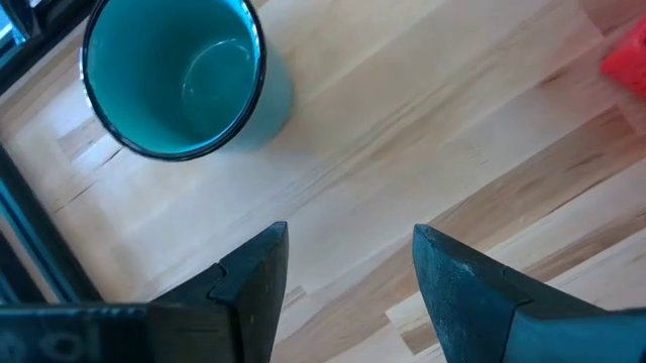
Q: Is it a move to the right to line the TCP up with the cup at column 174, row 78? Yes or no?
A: no
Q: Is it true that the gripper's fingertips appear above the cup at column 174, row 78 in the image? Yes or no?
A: No.
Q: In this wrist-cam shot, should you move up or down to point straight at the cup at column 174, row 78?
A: Up, in its own frame.
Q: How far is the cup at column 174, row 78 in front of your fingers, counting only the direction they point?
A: The cup at column 174, row 78 is 17.2cm ahead.
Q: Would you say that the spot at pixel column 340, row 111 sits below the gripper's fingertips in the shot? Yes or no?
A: No.
